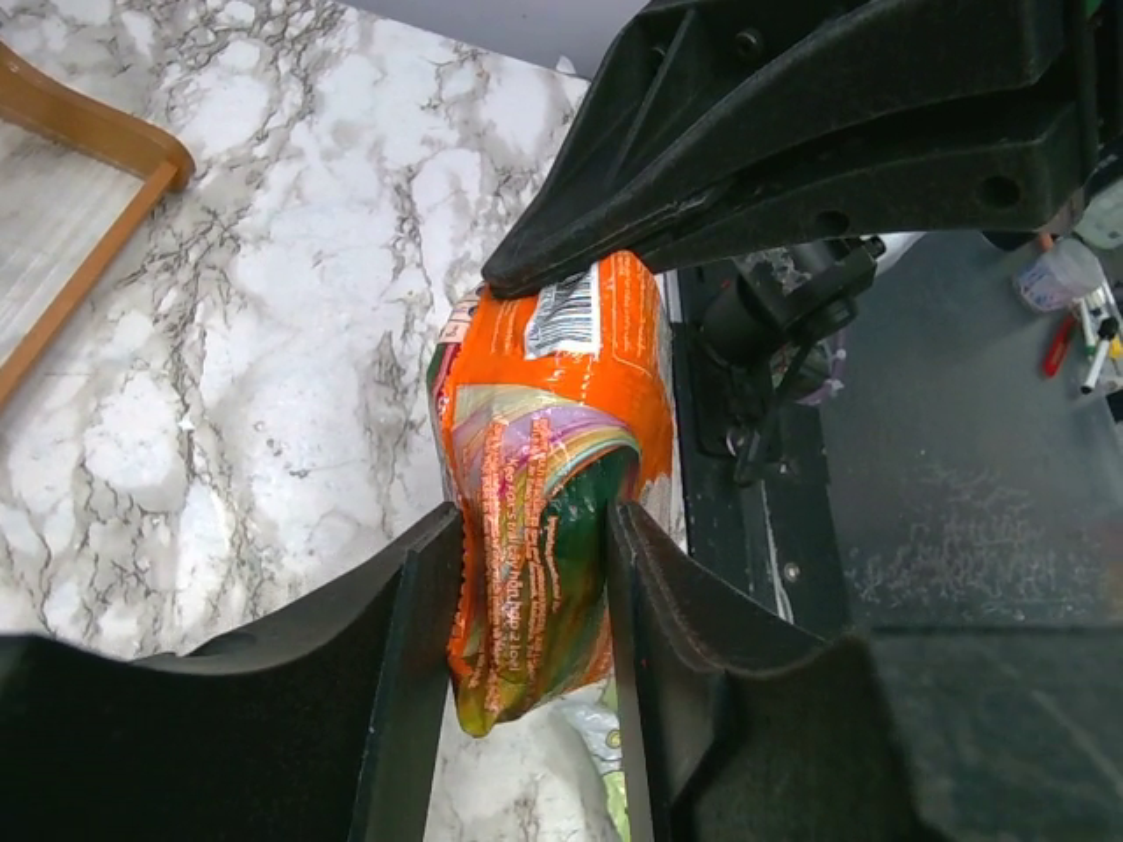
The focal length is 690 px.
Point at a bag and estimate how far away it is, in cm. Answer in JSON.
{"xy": [548, 385], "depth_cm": 14.6}
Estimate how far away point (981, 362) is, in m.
0.651
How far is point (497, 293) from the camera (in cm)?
17.0
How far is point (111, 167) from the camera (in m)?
0.420
